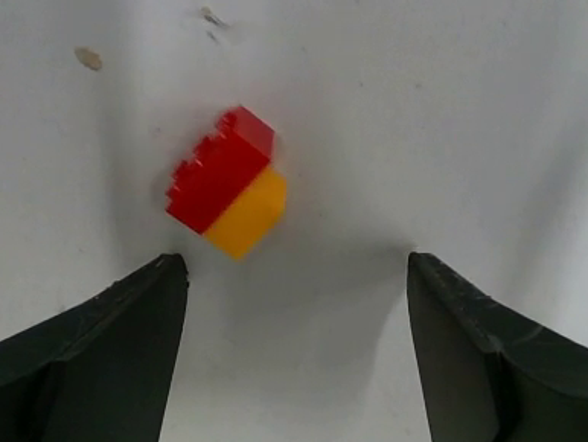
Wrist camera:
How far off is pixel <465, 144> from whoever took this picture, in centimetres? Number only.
13.5
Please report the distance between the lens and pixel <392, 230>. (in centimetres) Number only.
14.7
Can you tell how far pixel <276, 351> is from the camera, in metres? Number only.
0.168
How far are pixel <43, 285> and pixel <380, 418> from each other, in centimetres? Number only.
10.5
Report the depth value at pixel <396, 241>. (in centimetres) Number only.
14.9
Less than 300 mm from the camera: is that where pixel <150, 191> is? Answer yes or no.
yes
